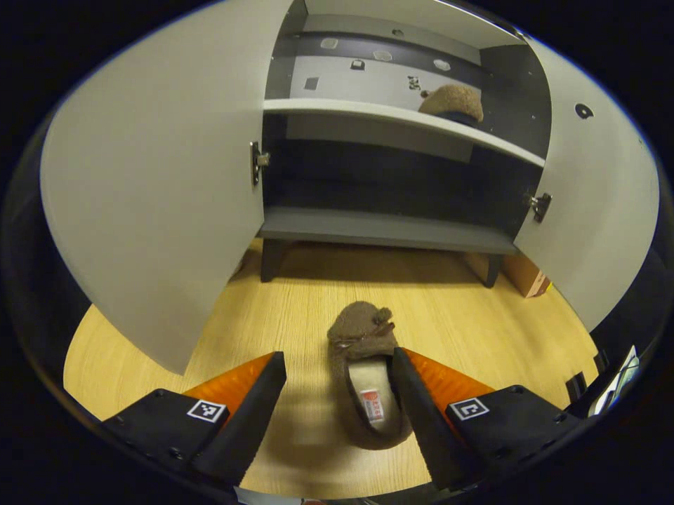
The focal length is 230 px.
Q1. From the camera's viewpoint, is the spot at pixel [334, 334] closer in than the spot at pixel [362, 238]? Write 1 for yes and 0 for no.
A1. 1

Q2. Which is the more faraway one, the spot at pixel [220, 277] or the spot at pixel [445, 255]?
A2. the spot at pixel [445, 255]

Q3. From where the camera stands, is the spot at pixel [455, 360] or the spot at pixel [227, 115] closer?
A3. the spot at pixel [227, 115]

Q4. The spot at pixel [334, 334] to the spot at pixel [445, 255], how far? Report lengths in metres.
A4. 0.396 m

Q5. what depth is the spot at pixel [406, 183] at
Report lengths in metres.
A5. 0.569 m

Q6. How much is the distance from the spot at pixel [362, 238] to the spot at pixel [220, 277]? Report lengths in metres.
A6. 0.203 m

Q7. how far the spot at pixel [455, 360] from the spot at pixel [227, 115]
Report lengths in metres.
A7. 0.442 m

